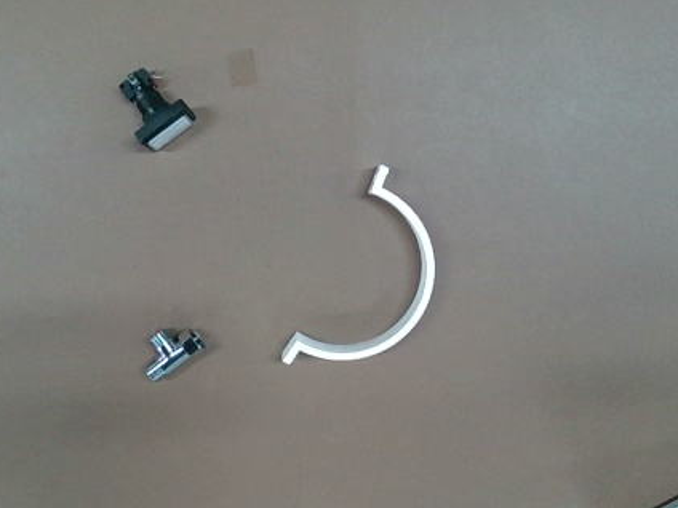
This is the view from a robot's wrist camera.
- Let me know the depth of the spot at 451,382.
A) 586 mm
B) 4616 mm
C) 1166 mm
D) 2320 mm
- A
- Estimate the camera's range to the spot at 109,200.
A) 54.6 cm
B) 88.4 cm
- A
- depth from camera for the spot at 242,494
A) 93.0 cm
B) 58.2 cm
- B
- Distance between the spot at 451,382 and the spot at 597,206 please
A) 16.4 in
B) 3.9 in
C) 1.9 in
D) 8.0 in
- D
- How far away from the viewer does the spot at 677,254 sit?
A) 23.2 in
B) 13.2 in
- A
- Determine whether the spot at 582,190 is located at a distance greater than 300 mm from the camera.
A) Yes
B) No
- A
